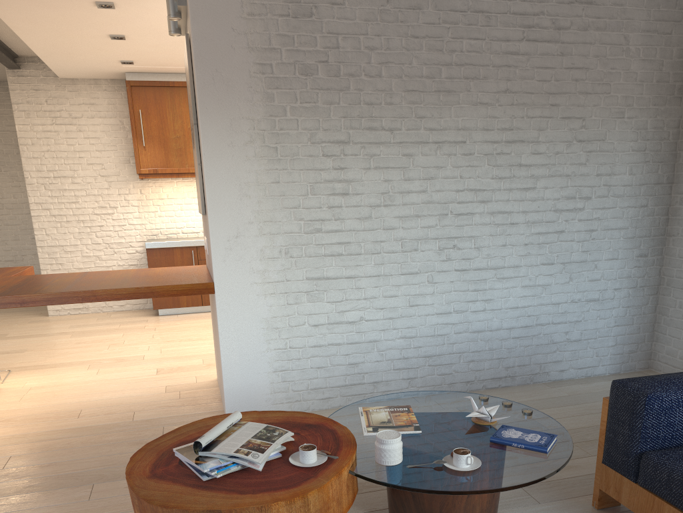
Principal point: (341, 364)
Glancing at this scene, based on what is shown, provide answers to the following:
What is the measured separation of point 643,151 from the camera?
13.4 feet

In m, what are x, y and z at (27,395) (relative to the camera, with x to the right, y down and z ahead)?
(-2.41, 0.23, 4.47)

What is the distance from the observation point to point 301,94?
3.41 meters

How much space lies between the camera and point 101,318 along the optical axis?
7.27 meters

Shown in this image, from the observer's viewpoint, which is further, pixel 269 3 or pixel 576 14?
pixel 576 14

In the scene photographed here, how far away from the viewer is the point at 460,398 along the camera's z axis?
9.59ft

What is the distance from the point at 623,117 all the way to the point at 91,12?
403 centimetres

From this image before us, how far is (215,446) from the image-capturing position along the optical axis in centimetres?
219

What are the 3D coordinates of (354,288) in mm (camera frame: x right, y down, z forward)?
(85, -503, 3810)

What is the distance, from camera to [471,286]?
403 cm

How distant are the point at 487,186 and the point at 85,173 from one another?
5433mm

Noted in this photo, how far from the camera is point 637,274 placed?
14.3 feet

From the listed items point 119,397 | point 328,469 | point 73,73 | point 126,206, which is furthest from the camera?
point 126,206

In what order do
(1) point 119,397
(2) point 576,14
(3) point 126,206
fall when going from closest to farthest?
(2) point 576,14 < (1) point 119,397 < (3) point 126,206

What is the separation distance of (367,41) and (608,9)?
5.43 ft

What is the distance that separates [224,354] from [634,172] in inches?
123

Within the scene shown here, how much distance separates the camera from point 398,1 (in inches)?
134

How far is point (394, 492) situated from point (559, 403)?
6.36 ft

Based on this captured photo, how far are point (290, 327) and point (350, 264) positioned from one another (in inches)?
22.2

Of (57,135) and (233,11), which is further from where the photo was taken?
(57,135)

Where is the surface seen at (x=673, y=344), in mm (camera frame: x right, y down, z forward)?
(2502, -156, 4385)

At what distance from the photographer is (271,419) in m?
2.63

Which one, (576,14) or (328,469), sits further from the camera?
(576,14)
